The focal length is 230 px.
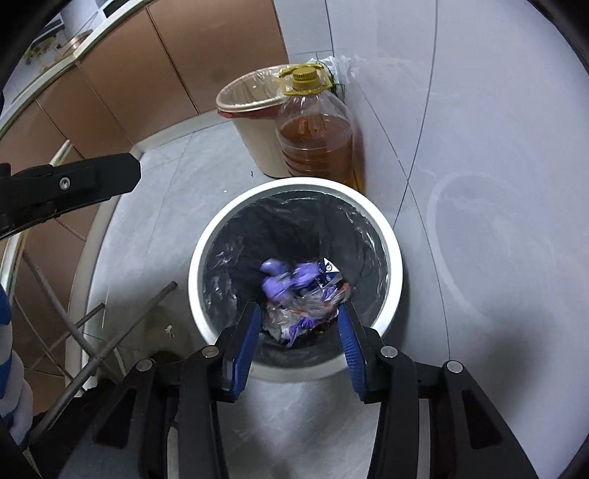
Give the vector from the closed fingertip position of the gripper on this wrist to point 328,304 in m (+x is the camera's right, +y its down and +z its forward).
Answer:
(0.049, 0.053, 0.239)

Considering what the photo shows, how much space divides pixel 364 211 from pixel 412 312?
0.135 metres

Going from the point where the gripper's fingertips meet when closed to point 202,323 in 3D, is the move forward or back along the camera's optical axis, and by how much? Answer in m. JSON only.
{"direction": "forward", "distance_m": 0.100}

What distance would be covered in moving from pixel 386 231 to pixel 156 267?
2.170 feet

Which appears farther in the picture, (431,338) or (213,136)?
(213,136)

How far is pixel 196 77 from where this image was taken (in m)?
0.657

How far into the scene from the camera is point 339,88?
19.95 inches

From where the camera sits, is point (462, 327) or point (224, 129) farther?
point (224, 129)

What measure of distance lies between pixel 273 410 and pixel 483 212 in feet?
1.610

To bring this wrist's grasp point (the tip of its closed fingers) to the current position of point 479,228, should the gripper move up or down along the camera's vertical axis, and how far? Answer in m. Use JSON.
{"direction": "up", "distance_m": 0.050}

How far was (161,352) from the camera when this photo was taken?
479 millimetres

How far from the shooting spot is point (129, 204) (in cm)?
79.5

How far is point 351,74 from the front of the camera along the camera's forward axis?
1.189 feet

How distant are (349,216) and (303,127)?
20.7cm

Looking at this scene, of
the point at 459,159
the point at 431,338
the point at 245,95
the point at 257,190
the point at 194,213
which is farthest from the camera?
the point at 194,213

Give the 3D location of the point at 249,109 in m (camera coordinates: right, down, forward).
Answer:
(-0.106, -0.302, 0.410)

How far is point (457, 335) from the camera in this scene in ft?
0.434

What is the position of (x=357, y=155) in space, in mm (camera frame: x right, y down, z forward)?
(124, -200, 439)

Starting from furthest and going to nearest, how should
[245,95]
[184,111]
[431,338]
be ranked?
[184,111] → [245,95] → [431,338]

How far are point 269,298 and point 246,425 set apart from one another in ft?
1.032

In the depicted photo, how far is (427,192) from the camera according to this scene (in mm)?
174

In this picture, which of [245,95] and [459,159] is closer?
[459,159]

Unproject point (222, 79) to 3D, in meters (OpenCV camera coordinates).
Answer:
(-0.312, -0.697, 0.692)

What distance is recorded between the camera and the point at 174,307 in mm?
535

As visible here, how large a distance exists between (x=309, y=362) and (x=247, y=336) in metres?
0.152

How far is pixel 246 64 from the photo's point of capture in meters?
0.643

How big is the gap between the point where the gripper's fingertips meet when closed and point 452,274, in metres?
0.119
